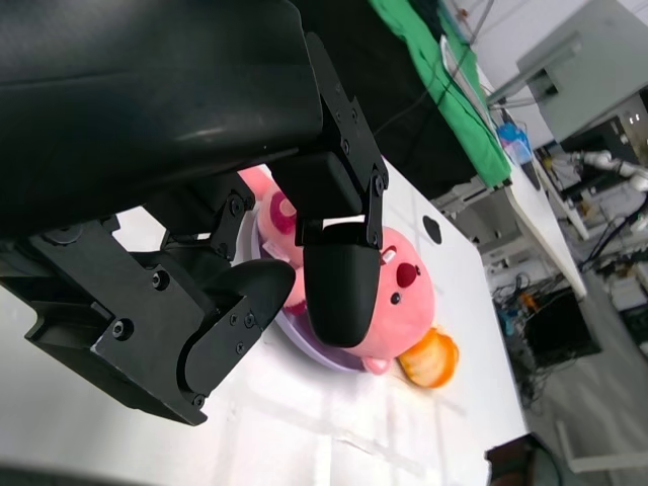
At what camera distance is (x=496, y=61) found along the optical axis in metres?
1.897

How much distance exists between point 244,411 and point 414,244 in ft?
1.369

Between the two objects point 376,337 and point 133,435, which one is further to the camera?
point 376,337

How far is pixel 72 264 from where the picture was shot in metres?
0.070

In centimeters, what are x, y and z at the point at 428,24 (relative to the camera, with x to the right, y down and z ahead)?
(25.9, -57.2, 104.2)

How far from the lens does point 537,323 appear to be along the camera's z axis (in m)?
2.403

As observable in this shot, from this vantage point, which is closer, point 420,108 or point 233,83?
point 233,83

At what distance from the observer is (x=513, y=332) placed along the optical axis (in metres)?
1.468

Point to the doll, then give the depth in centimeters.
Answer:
(405, 294), 32.6 centimeters

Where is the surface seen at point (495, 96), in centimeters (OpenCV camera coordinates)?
(60.5, -53.4, 145.4)

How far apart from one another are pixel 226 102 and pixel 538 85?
5.403ft

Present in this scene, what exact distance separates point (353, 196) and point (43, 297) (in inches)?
3.27

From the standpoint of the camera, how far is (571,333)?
223.4 cm

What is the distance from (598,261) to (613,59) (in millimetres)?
1467

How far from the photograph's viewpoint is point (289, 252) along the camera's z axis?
0.305 metres

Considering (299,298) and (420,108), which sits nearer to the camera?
(299,298)

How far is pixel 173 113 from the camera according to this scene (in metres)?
0.062

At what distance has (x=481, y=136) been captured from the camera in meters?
0.957
